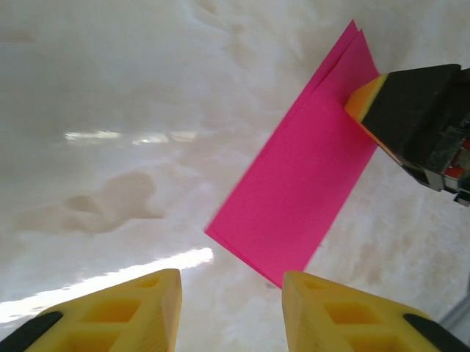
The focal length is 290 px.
how much do we shift the wrist sideways to center the fingers on the pink paper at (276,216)
Tell me briefly. From here, 3.1 centimetres to the right.
Say the depth of the pink paper. Tell me briefly. Depth: 20.4 centimetres.
